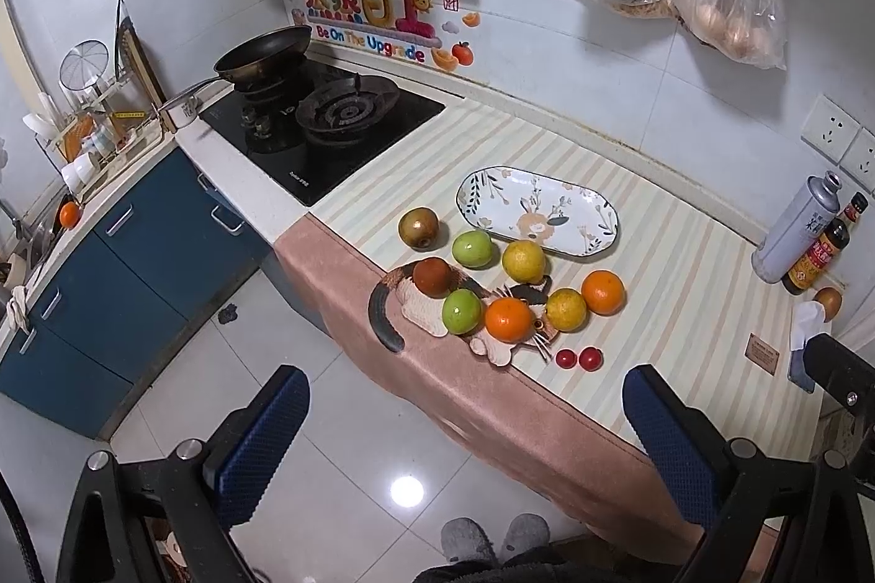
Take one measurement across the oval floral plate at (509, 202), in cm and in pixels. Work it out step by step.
Real size ≈ 28.2 cm
Edge pixels: (458, 189), (617, 232)
Size in pixels = √((617 - 458)² + (232 - 189)²) = 165 px
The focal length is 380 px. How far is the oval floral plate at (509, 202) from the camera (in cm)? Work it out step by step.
Depth = focal length × real size / size in pixels = 380 × 28.2 / 165 = 64.9 cm
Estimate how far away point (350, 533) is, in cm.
95.3
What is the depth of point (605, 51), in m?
0.58
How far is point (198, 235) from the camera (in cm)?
117.8
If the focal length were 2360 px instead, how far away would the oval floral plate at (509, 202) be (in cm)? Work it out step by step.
Depth = focal length × real size / size in pixels = 2360 × 28.2 / 165 = 403.3 cm
